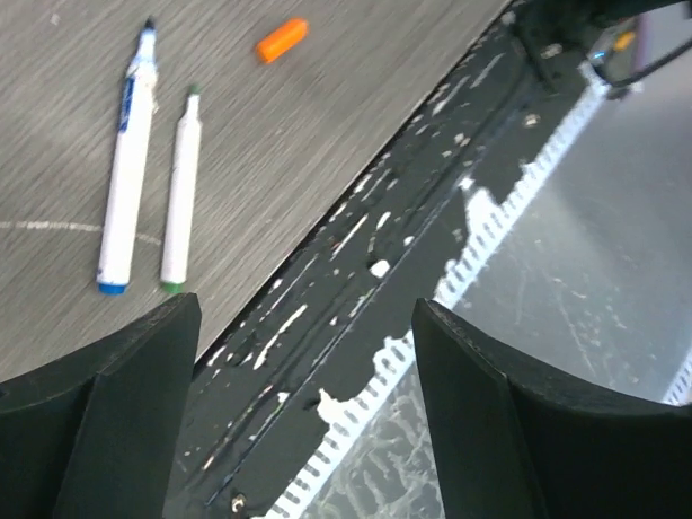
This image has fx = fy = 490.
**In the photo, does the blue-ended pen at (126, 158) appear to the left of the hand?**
yep

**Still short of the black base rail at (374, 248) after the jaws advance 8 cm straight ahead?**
yep

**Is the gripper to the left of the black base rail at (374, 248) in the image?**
yep

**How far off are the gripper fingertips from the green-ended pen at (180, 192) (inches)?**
5.4 in

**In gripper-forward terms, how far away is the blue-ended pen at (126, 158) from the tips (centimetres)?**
10.6 cm

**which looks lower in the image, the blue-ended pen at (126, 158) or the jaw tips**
the jaw tips

